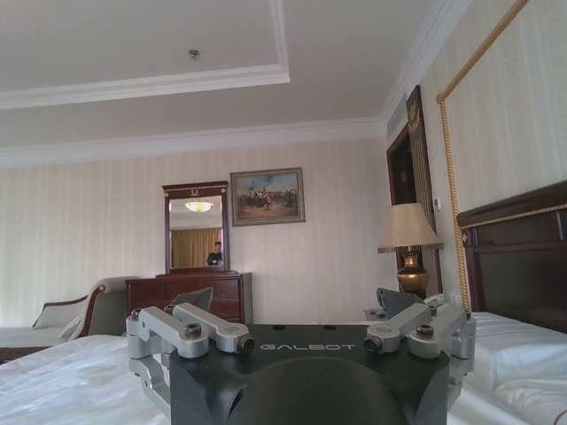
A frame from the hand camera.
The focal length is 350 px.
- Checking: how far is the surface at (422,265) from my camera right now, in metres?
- Close to 2.69 m.
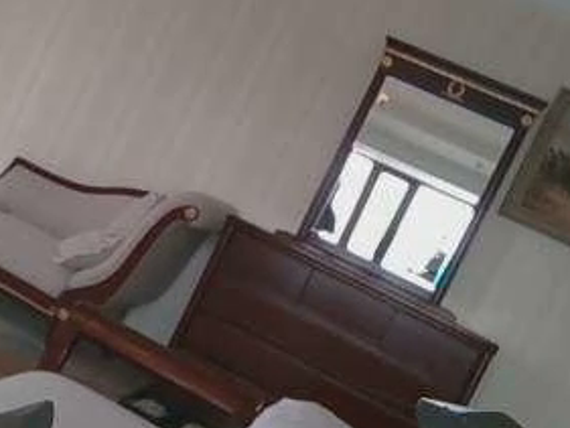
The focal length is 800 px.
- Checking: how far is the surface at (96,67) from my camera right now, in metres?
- Close to 3.77 m.
